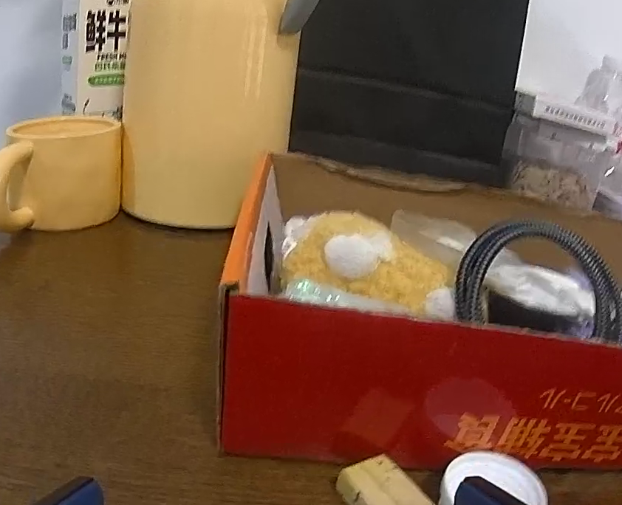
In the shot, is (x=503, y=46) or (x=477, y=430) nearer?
(x=477, y=430)

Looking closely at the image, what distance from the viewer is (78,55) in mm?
444

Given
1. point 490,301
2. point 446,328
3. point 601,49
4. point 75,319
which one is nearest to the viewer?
point 446,328

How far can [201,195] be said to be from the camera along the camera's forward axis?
412mm

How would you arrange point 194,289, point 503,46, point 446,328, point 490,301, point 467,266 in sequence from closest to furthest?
point 446,328 < point 467,266 < point 490,301 < point 194,289 < point 503,46

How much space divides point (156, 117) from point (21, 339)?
0.207 m

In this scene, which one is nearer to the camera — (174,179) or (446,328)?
(446,328)

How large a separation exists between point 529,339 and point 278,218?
0.223 meters

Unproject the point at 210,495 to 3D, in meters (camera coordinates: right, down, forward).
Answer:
(-0.036, 0.086, 0.180)

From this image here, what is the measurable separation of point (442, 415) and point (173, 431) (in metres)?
0.107

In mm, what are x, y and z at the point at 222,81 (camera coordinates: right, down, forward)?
(-62, -127, 389)

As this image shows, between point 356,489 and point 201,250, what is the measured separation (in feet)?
0.806

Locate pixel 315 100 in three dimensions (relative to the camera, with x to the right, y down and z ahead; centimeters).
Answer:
(0.5, -15.2, 53.8)

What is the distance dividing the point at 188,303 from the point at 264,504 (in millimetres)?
157

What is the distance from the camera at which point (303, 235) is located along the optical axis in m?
0.254

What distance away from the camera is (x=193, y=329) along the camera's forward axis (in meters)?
0.285

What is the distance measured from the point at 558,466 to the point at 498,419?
0.046m

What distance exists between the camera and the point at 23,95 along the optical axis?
2.077 feet

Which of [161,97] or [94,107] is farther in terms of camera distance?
[94,107]

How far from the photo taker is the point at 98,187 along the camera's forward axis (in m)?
0.405

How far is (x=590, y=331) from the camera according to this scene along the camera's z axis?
24.4 cm

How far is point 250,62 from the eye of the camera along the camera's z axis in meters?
0.390

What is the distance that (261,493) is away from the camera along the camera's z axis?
18.5cm
